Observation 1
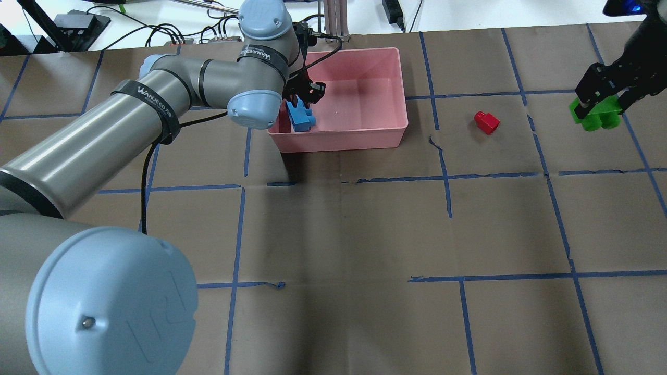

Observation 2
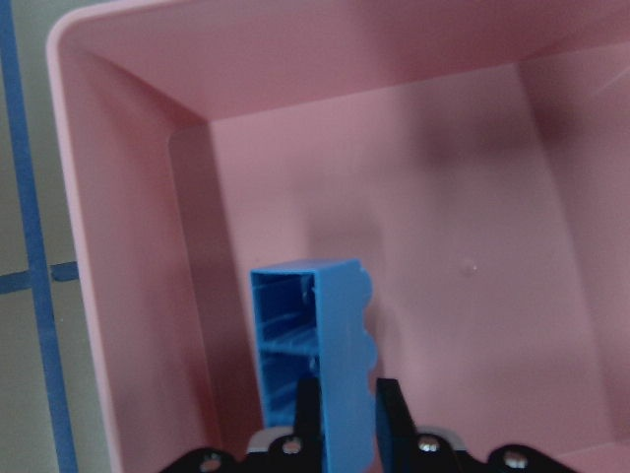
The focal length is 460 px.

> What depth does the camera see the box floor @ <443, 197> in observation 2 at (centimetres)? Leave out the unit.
26.1
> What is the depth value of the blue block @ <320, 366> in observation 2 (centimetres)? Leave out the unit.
17.5
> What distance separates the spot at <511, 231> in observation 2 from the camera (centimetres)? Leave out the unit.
25.9
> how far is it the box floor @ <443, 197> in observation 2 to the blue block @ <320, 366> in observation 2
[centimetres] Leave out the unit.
13.2
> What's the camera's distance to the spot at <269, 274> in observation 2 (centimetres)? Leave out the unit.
20.1
